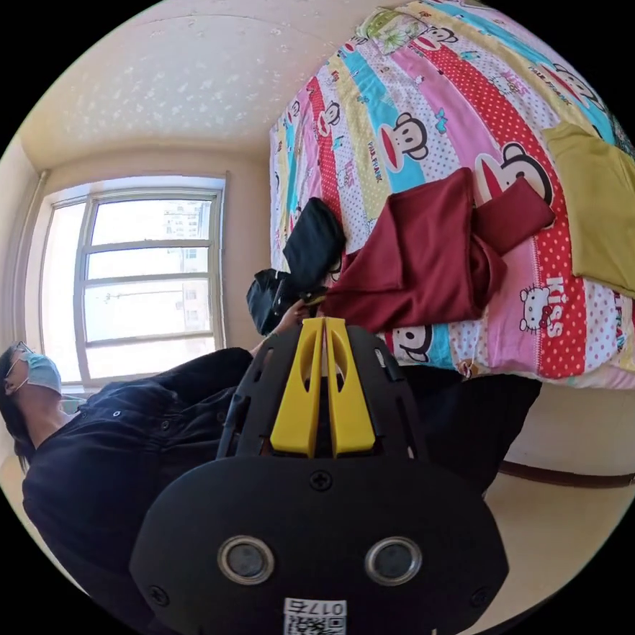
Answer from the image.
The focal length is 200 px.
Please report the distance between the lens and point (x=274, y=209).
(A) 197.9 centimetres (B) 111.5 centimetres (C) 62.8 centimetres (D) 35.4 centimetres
B
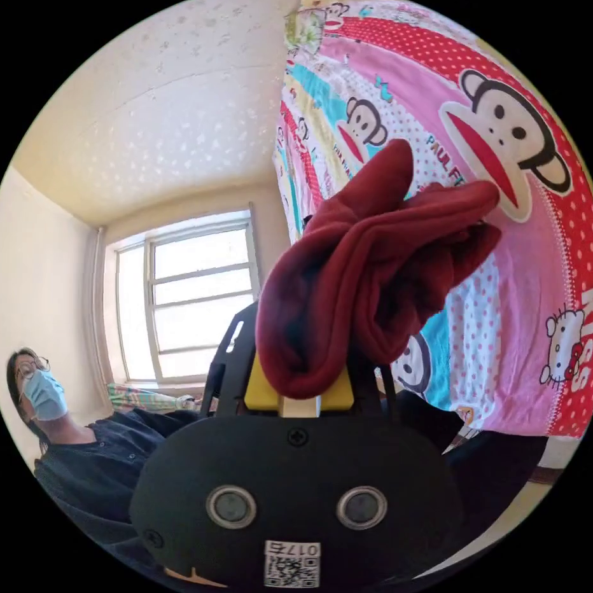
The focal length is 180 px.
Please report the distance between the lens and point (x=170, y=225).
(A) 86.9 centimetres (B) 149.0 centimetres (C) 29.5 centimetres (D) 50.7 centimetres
B
